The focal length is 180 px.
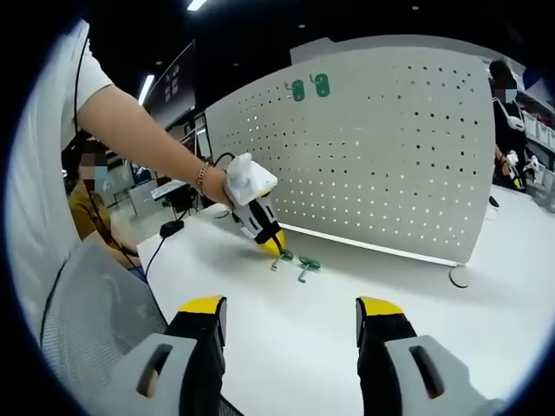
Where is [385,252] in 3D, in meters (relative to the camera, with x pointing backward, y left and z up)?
(-0.322, -0.192, -0.078)

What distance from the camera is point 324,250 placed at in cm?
36.8

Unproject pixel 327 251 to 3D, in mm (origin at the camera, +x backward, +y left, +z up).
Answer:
(-360, -79, -78)

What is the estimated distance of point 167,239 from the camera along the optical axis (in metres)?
0.50

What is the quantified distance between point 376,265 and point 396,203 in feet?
0.38

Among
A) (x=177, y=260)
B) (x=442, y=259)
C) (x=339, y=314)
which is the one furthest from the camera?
(x=177, y=260)

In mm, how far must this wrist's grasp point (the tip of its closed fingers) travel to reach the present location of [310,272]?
194

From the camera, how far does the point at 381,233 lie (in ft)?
1.03

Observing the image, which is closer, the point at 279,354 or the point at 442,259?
the point at 279,354

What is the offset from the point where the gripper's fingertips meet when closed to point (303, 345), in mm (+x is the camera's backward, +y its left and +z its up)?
(-58, -7, -110)

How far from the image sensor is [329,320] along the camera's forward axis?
21.6 centimetres

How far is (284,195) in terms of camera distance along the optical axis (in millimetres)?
433

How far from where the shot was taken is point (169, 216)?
3.02 meters

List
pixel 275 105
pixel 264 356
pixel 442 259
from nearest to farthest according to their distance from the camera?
pixel 264 356, pixel 442 259, pixel 275 105

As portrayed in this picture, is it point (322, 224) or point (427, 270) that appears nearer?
point (427, 270)

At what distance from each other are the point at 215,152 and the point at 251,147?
0.620 feet

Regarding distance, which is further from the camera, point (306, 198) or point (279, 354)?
point (306, 198)

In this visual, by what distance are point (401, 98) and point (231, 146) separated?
0.44 metres

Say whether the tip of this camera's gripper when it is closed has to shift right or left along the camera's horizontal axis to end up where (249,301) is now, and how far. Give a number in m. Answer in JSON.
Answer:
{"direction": "left", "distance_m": 0.074}

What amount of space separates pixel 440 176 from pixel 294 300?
0.989ft

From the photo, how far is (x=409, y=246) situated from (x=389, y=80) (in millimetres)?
291

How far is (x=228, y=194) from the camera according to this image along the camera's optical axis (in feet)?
1.00

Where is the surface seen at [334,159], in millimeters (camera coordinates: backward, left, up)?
(-318, -84, 97)

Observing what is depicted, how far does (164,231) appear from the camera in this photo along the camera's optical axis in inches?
20.15

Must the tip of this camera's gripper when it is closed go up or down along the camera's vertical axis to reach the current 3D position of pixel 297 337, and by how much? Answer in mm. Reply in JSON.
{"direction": "down", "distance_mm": 106}

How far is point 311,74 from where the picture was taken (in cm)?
26.3

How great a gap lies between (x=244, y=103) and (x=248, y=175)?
0.24 metres
